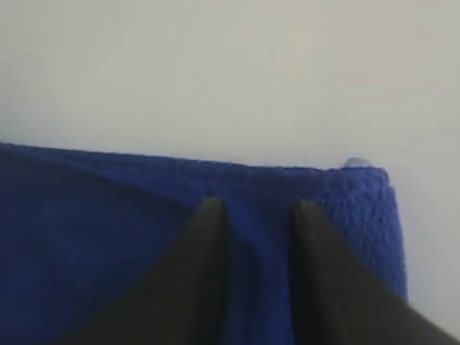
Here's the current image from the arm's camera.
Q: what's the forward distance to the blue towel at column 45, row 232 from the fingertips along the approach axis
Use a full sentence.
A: In the gripper's forward direction, the gap from the tips to the blue towel measures 28 mm.
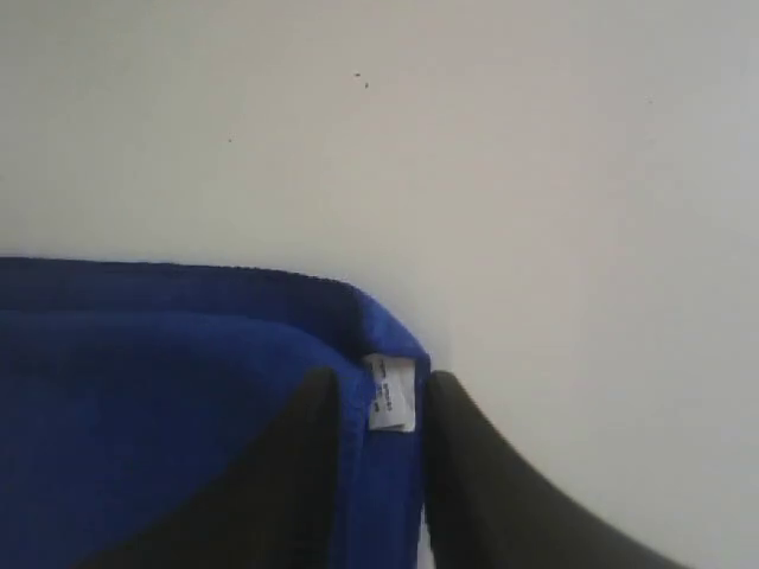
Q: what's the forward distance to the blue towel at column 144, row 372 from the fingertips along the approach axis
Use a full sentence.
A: In the gripper's forward direction, the gap from the tips to the blue towel measures 104 mm.
